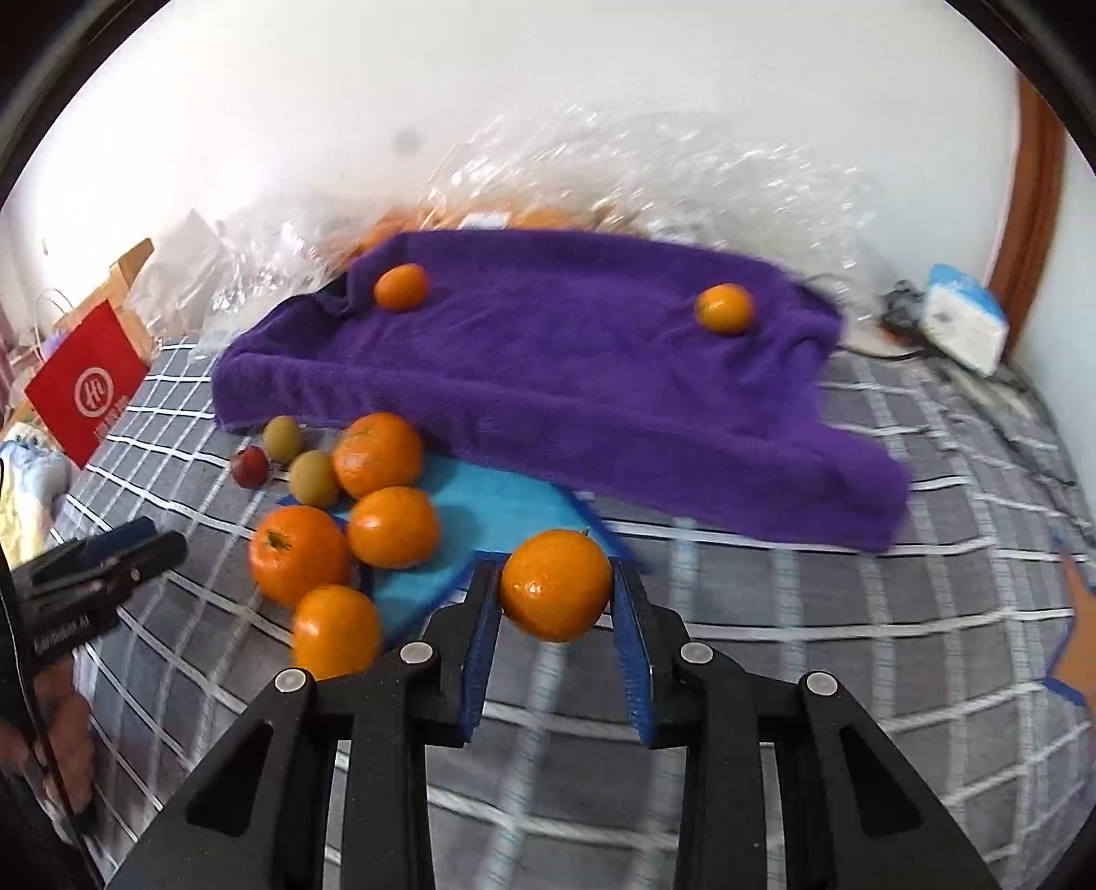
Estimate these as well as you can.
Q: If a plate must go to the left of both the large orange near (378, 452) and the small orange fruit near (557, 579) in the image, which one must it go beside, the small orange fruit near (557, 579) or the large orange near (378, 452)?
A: The large orange.
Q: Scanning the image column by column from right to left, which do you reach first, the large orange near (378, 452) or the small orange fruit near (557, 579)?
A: The small orange fruit.
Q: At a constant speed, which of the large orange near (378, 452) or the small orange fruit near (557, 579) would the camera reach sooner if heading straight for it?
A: The small orange fruit.
